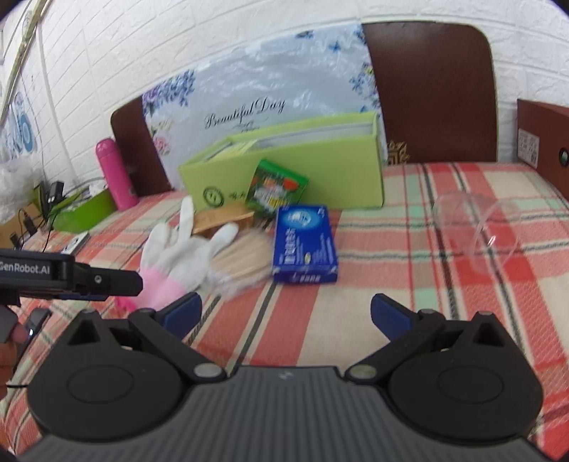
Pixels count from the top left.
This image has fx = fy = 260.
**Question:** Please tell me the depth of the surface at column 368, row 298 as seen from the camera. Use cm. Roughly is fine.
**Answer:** 20 centimeters

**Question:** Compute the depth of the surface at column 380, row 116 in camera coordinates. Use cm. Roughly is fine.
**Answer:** 37 centimeters

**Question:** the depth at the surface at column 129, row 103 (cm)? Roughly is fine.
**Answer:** 50 centimeters

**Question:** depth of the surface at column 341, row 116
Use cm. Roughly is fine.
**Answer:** 39 centimeters

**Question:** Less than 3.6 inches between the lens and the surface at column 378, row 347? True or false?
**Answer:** false

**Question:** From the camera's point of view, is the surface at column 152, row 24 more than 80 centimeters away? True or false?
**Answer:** false

